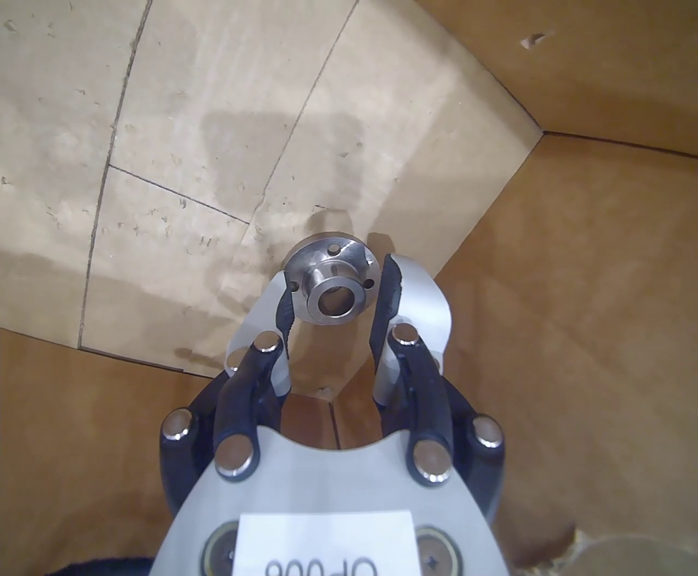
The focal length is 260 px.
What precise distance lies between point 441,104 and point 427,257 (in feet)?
0.25

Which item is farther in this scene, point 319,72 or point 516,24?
point 319,72

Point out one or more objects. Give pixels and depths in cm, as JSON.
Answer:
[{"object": "metal flange", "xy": [332, 283], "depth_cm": 12.1}, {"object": "round steel flange", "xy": [350, 255], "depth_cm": 12.8}]

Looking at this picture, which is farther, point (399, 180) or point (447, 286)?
point (447, 286)

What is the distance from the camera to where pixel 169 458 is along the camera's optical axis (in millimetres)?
62

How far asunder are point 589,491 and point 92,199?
211mm

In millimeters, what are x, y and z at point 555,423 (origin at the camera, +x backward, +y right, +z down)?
(-84, 76, 51)

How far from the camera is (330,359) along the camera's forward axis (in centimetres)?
18.0

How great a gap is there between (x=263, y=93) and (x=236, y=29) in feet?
0.07

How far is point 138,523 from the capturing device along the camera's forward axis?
100mm

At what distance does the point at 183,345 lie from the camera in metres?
0.15

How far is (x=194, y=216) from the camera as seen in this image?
119mm

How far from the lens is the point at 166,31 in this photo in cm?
8.4

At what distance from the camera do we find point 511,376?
0.338ft

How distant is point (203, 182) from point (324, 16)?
7.9cm

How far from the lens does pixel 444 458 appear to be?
0.181 ft

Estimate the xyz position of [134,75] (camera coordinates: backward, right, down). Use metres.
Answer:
(-0.089, -0.074, -0.074)

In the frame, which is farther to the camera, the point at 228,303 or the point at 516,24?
the point at 228,303
